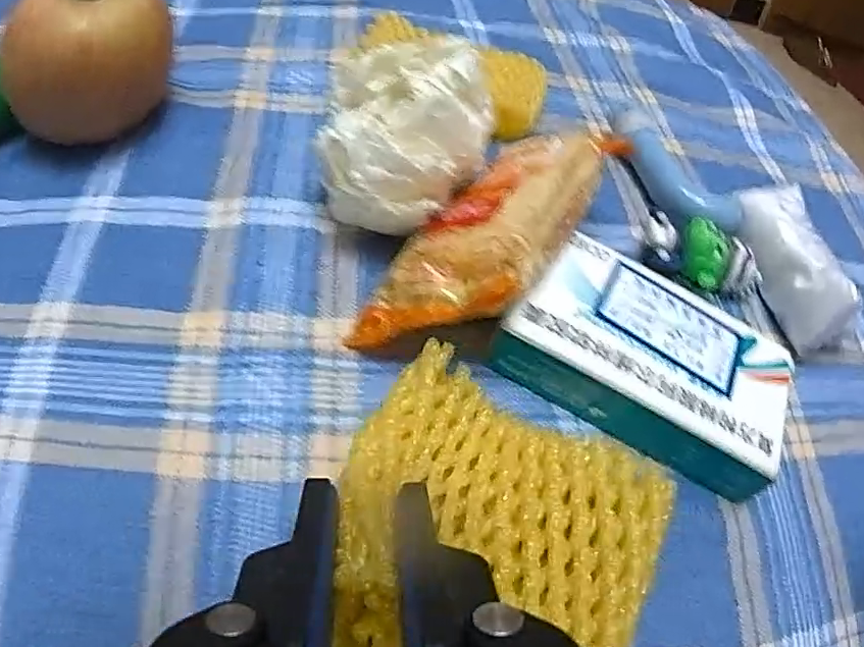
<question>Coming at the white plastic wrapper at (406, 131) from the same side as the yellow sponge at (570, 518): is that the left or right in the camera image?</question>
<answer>Right</answer>
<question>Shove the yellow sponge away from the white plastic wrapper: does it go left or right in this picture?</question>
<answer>Right</answer>
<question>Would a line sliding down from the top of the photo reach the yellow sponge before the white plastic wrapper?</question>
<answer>No</answer>
